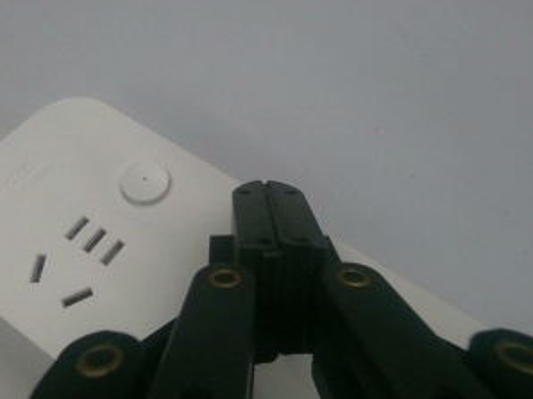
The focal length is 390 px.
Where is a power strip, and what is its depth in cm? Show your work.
Position in the image: (70, 226)
Edge pixels: (12, 324), (140, 127)
Size in pixels = sqrt((140 - 12)^2 + (324 - 127)^2) = 235 px
True size: about 6.6 cm
Distance = focal length * true size / size in pixels = 390 * 6.6 / 235 = 11.0 cm
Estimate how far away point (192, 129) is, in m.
0.164
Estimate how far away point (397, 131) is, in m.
0.171
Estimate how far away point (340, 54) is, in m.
0.191
